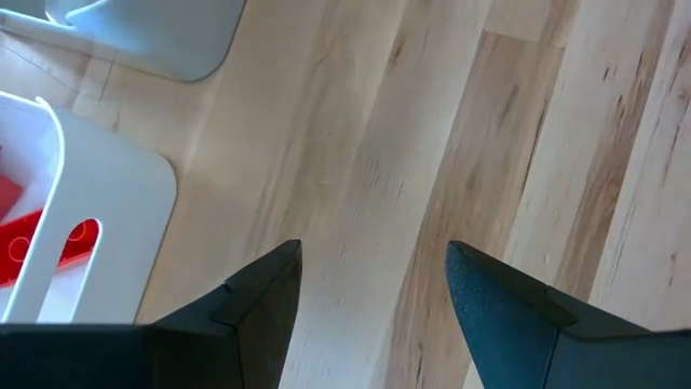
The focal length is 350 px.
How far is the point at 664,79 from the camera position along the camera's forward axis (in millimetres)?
173

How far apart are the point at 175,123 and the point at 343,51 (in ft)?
0.349

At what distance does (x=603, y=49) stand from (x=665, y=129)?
0.050 m

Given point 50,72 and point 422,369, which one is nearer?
point 422,369

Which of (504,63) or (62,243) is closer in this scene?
(62,243)

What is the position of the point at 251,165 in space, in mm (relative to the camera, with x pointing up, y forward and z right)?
(18, 196, -54)

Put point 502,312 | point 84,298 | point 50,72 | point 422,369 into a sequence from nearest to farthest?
point 502,312 → point 84,298 → point 422,369 → point 50,72

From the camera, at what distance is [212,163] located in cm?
19.9

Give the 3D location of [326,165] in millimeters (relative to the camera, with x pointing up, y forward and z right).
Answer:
(17, 190, -12)

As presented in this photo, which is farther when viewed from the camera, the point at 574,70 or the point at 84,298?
the point at 574,70

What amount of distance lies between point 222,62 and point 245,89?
0.022m

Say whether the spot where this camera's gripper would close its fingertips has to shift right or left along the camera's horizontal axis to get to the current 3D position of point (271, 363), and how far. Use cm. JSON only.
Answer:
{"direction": "left", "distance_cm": 2.7}

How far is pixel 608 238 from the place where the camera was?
0.557 ft

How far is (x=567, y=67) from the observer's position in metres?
0.179

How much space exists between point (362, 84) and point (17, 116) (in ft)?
0.694

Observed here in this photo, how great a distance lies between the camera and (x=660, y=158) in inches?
6.69

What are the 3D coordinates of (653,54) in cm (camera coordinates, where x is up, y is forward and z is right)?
(7.2, 17.5, 15.4)

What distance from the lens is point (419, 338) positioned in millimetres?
176

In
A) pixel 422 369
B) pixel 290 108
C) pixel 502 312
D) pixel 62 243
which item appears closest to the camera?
pixel 502 312

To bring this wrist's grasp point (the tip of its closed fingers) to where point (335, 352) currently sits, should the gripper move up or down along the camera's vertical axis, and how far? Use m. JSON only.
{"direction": "down", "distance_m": 0.061}

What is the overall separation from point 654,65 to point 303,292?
0.213m

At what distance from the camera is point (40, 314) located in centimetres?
20.1

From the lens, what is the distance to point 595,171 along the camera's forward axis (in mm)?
173

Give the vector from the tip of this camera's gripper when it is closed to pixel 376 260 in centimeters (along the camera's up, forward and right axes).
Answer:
(-1.4, 7.3, 0.4)

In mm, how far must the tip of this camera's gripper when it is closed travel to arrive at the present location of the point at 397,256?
74

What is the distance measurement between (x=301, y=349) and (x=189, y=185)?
110 millimetres

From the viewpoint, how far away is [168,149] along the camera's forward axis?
0.203 m
